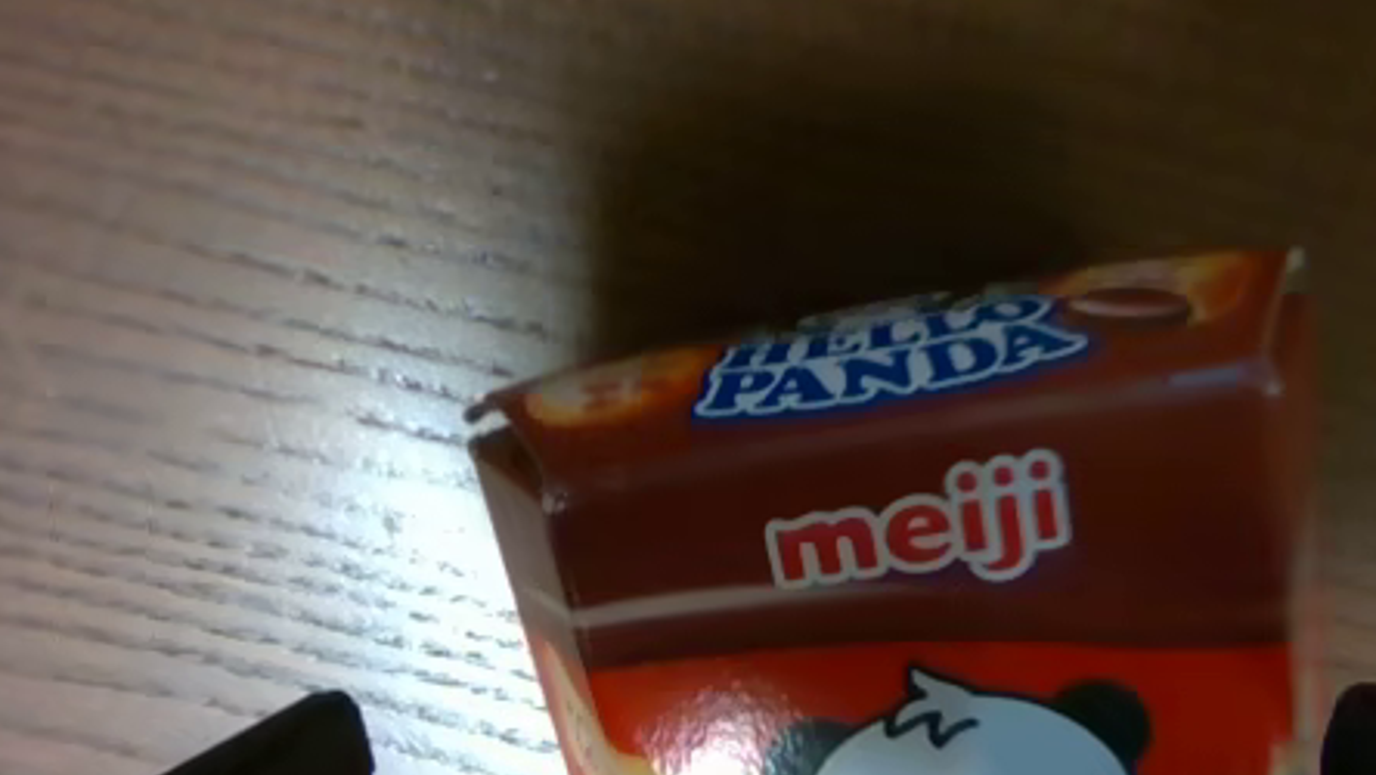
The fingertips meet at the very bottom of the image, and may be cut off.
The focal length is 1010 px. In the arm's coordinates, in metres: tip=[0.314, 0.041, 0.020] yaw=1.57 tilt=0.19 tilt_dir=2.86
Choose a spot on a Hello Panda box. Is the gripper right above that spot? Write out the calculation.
Hello Panda box: pixel (897, 528)
Going straight down, the gripper lands at: (828, 770)
Error right in the image ≈ 0.005 m
Error up in the image ≈ 0.027 m
Image right, in the arm's axes = (cos(yaw), sin(yaw)) = (cos(1.57), sin(1.57)) = (0.001, 1.000)
Image up, in the arm's axes = (-sin(yaw), cos(yaw)) = (-1.000, 0.001)
Move = error right * image right + error up * image up = 0.005 * (0.001, 1.000) + 0.027 * (-1.000, 0.001) = (-0.027, 0.005) m
New position = tip + move = (0.314, 0.041) + (-0.027, 0.005) = (0.287, 0.046) m
Distance to move = sqrt((-0.027)^2 + 0.005^2) = 0.027 m
Lined up (within 0.02 m)? 0.027 >= 0.02, so no
